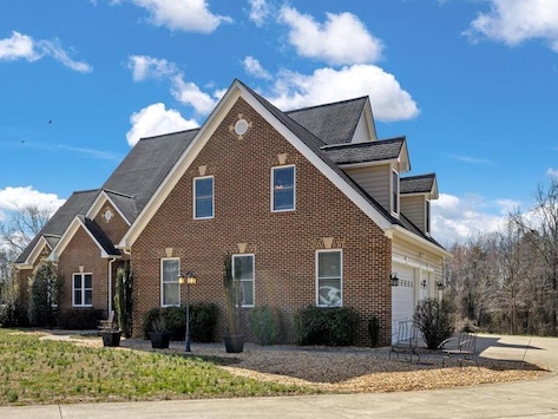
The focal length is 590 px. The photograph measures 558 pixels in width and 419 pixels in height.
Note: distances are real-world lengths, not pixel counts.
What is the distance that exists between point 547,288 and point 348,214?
20.5m

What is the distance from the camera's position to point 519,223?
35.5 meters

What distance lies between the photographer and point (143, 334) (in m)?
20.4

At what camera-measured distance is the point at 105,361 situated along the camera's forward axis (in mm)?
13536

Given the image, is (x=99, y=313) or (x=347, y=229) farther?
(x=99, y=313)

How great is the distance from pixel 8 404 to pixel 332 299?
1060cm

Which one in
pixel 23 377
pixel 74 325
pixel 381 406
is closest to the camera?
pixel 381 406

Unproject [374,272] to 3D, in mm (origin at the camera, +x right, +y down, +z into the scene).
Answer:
(2686, 1765, 16731)

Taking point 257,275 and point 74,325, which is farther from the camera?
point 74,325

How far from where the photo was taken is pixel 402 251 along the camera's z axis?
1868cm

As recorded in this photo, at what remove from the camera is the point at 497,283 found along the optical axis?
36568 millimetres

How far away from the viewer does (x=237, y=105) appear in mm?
19268

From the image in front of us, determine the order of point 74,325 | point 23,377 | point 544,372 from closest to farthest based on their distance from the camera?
point 23,377 < point 544,372 < point 74,325

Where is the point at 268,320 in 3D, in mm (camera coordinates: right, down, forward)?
(-333, 3415, 18072)

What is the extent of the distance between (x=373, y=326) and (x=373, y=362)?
10.6 feet

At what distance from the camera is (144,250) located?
20914mm

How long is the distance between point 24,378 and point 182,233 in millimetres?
9680

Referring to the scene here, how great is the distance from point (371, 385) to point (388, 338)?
609cm

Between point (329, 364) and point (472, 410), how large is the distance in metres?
4.68

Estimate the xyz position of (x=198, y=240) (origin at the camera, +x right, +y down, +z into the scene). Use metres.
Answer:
(-2.72, 1.04, 19.75)

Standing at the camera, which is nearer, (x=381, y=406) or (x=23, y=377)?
(x=381, y=406)

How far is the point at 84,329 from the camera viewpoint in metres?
27.0

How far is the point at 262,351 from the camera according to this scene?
1598 centimetres
